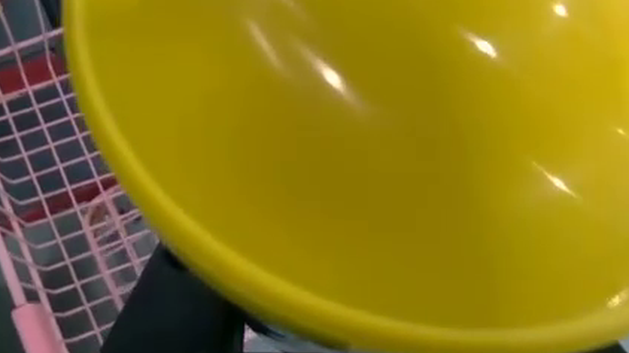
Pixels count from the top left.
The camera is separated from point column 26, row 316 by 31.3 cm.
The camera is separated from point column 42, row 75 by 57.2 cm.
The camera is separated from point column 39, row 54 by 56.3 cm.
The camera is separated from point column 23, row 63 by 55.6 cm.
